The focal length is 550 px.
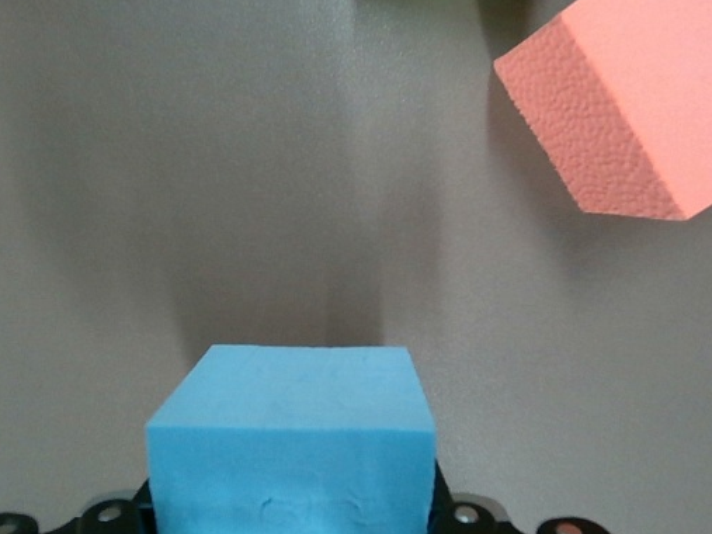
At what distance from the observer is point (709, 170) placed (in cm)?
13.4

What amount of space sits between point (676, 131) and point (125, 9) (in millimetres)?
170

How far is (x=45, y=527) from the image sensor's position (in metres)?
0.204

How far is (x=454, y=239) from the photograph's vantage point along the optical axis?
0.194m

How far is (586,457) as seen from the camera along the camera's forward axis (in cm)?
20.7

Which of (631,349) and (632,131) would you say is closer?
(632,131)

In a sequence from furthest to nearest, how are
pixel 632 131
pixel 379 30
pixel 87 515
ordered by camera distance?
pixel 379 30 > pixel 632 131 > pixel 87 515

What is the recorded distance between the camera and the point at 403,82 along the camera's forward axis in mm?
187

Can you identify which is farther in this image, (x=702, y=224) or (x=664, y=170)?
(x=702, y=224)

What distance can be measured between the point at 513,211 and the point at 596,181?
0.031 metres

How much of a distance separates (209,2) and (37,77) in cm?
6.5

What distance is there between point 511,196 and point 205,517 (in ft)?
0.467

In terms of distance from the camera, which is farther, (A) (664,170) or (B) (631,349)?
(B) (631,349)

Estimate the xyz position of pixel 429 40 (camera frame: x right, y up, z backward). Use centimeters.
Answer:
(2.5, 7.7, -18.5)

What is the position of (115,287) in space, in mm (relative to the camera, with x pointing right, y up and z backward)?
(-86, -7, -192)

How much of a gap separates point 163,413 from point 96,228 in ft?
0.347

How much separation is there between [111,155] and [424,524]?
15.5cm

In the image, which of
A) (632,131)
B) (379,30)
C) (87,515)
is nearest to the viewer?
(87,515)

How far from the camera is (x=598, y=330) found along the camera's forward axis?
20.1 cm

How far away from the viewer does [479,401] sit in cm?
20.3

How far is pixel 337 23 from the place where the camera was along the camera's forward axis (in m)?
0.183

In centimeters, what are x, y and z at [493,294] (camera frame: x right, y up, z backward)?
(4.9, -1.0, -19.7)

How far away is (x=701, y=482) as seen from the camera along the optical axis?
21.0 cm
